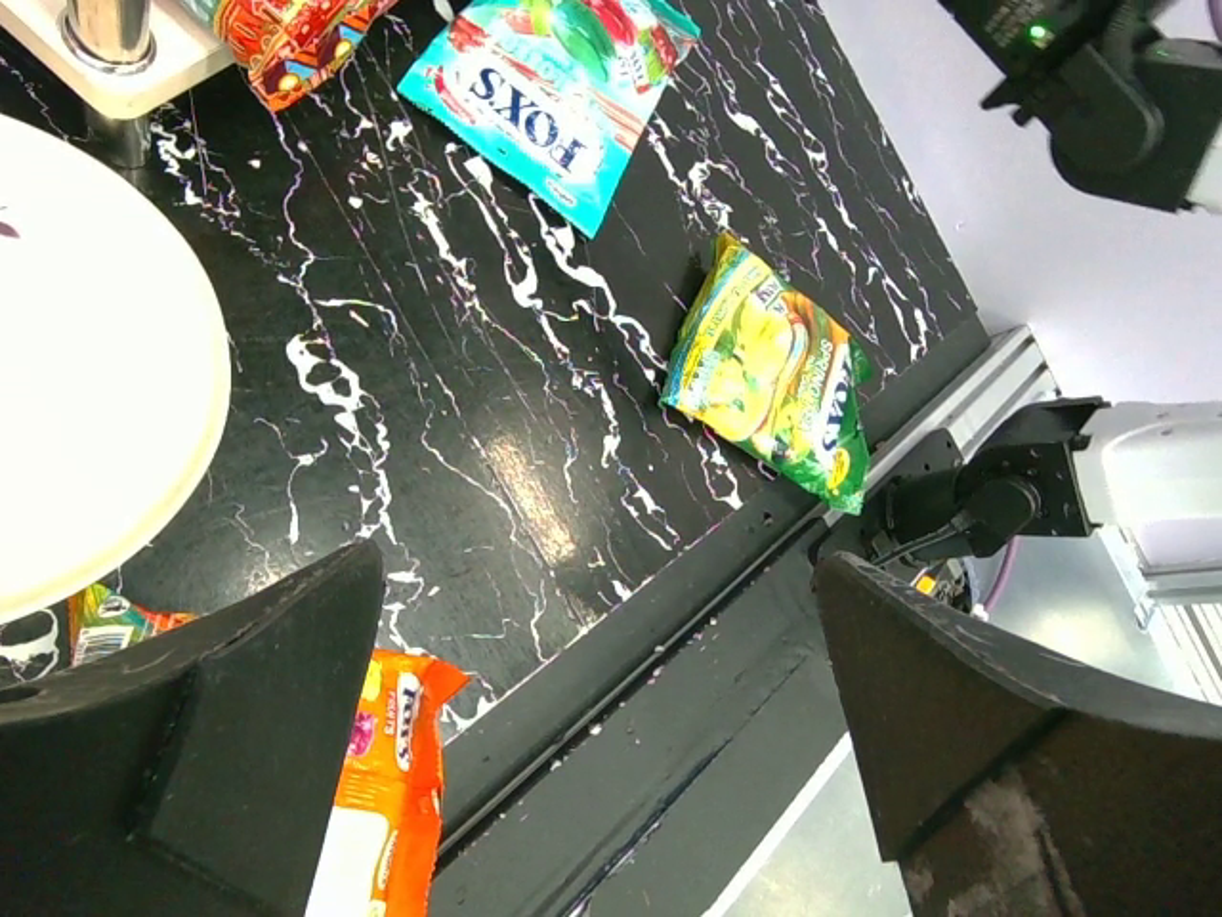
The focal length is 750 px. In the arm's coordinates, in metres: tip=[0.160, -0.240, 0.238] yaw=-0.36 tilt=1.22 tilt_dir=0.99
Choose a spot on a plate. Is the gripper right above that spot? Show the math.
Plate: pixel (117, 344)
Spot straight below the gripper: (340, 629)
Gap right in the picture ≈ -0.105 m
Gap up in the picture ≈ 0.109 m
Picture right, in the arm's axes = (cos(yaw), sin(yaw)) = (cos(-0.36), sin(-0.36)) = (0.936, -0.352)
Picture up, in the arm's axes = (-sin(yaw), cos(yaw)) = (0.352, 0.936)
Move = gap right · picture right + gap up · picture up = -0.105 · (0.936, -0.352) + 0.109 · (0.352, 0.936) = (-0.060, 0.139) m
New position = tip + move = (0.160, -0.240) + (-0.060, 0.139) = (0.100, -0.101) m
Length of the move = √((-0.060)² + 0.139²) = 0.151 m
Lined up (within 0.02 m)? 0.151 ≥ 0.02, so no
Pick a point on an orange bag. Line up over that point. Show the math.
Orange bag: pixel (384, 830)
Spot straight below the gripper: (340, 629)
Gap right in the picture ≈ 0.019 m
Gap up in the picture ≈ -0.081 m
Picture right, in the arm's axes = (cos(yaw), sin(yaw)) = (cos(-0.36), sin(-0.36)) = (0.936, -0.352)
Picture up, in the arm's axes = (-sin(yaw), cos(yaw)) = (0.352, 0.936)
Move = gap right · picture right + gap up · picture up = 0.019 · (0.936, -0.352) + (-0.081) · (0.352, 0.936) = (-0.011, -0.083) m
New position = tip + move = (0.160, -0.240) + (-0.011, -0.083) = (0.149, -0.323) m
Length of the move = √((-0.011)² + (-0.083)²) = 0.084 m
Lined up before the move (within 0.02 m)? 0.084 ≥ 0.02, so no
